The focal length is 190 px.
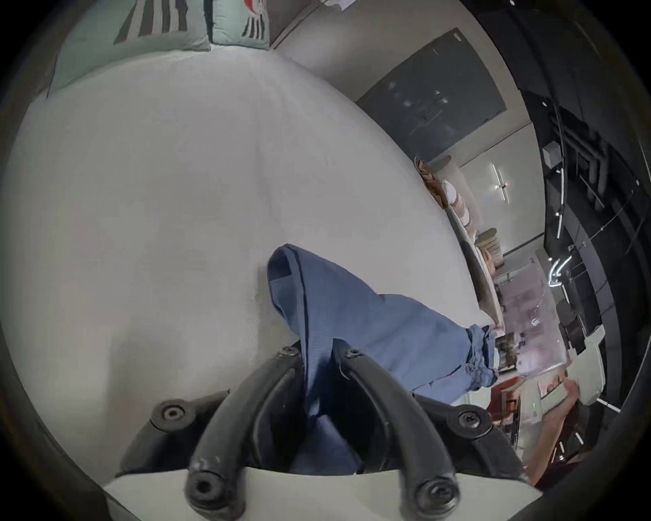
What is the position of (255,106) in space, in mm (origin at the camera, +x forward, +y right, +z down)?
(219, -108, -233)

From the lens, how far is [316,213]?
0.203 metres

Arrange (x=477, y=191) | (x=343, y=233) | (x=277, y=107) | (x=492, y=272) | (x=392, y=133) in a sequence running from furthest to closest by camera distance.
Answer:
(x=492, y=272) > (x=477, y=191) > (x=392, y=133) > (x=277, y=107) > (x=343, y=233)

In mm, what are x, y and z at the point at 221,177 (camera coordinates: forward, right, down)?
(142, -91, -72)

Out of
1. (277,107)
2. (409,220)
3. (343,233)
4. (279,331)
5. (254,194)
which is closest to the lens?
(279,331)

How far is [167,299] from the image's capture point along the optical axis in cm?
8.6

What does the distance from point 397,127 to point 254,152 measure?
2.919 metres

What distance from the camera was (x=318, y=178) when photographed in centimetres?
23.5

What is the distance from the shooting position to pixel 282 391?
0.208 feet

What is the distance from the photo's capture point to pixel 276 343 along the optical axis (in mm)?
121

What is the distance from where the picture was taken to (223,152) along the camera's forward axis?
153 mm

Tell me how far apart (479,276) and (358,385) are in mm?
2108

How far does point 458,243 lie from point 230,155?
3.842 ft

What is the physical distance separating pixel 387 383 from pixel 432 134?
3246 millimetres

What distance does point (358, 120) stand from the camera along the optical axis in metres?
0.617

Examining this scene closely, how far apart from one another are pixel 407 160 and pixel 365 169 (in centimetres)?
82.6

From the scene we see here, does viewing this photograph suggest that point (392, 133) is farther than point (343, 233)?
Yes

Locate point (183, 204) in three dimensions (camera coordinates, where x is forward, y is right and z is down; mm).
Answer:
(112, -104, -41)

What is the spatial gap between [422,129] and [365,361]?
3168 millimetres

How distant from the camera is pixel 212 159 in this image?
141 millimetres

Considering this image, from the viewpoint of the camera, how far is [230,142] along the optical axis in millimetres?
163

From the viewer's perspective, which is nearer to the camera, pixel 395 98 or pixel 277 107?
pixel 277 107

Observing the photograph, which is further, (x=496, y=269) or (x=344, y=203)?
(x=496, y=269)
